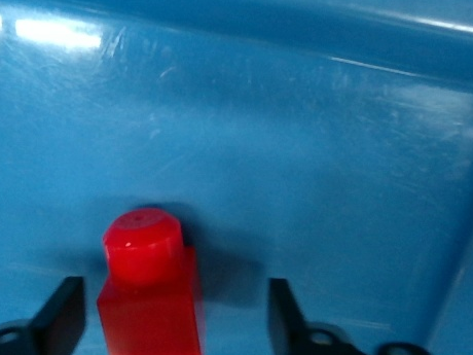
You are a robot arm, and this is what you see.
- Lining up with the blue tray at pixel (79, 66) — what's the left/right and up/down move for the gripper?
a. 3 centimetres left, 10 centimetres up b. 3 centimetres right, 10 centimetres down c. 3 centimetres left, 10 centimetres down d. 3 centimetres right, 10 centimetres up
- a
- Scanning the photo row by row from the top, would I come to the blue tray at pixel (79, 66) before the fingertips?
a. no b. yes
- b
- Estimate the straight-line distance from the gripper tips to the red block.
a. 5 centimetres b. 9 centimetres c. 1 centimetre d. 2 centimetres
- a
